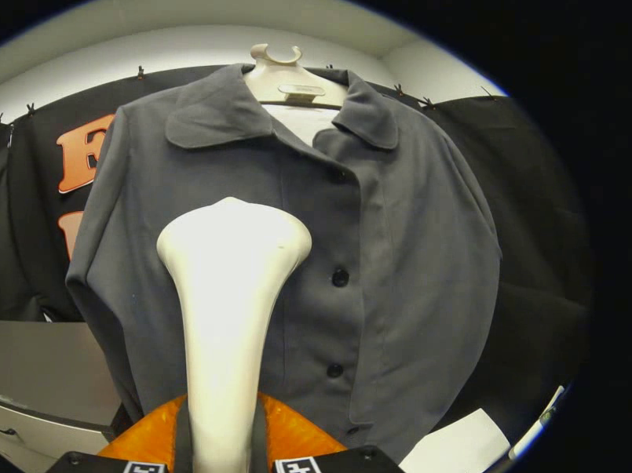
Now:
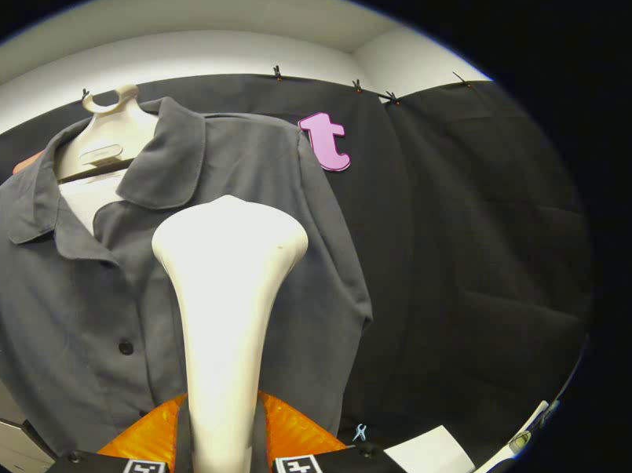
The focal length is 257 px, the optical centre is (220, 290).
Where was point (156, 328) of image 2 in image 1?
[376, 257]
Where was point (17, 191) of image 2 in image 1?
[177, 103]
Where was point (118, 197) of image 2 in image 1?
[334, 127]
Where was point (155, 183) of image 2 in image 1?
[371, 125]
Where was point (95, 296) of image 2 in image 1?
[317, 216]
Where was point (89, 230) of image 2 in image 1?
[309, 145]
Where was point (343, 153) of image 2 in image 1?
hidden
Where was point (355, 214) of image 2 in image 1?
hidden
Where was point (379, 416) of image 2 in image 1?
hidden
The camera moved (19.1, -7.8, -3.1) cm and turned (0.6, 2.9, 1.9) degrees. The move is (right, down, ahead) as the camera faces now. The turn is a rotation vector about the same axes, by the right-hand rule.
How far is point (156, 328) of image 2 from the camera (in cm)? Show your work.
Match in image 1: (376, 257)
Lens distortion: too large to triangulate
Depth ~ 23.9 cm
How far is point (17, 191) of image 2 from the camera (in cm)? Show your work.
Match in image 1: (177, 103)
Lens distortion: too large to triangulate
Depth ~ 22.5 cm
